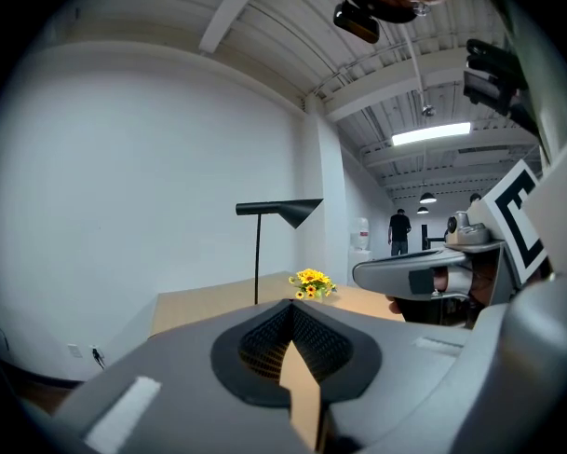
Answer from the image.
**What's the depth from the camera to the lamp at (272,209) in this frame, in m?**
0.484 metres

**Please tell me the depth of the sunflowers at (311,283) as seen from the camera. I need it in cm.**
55.2 centimetres

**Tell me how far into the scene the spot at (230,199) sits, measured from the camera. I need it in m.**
0.941 metres

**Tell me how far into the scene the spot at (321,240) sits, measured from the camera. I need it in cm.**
125.9 centimetres

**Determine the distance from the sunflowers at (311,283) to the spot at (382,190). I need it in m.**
4.464 metres

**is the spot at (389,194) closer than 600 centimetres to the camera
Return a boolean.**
true

